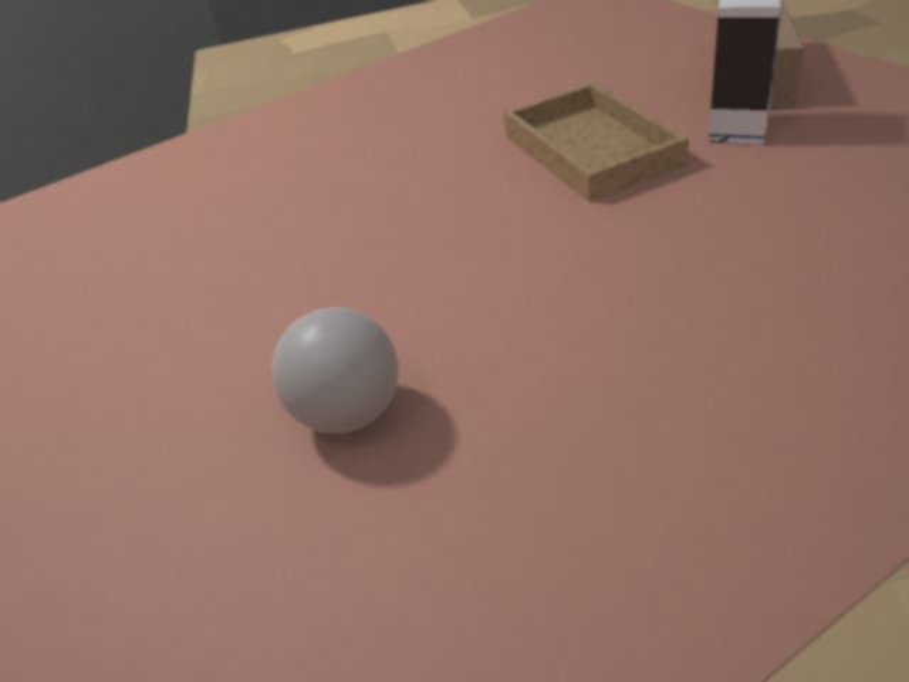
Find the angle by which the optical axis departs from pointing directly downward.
50°
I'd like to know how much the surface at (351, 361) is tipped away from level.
49°
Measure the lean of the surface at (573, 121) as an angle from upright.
90°
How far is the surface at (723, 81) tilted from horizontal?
90°
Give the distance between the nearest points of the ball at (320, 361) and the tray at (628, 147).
13 cm
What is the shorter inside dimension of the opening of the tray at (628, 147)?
4 cm
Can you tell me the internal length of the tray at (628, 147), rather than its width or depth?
7 cm
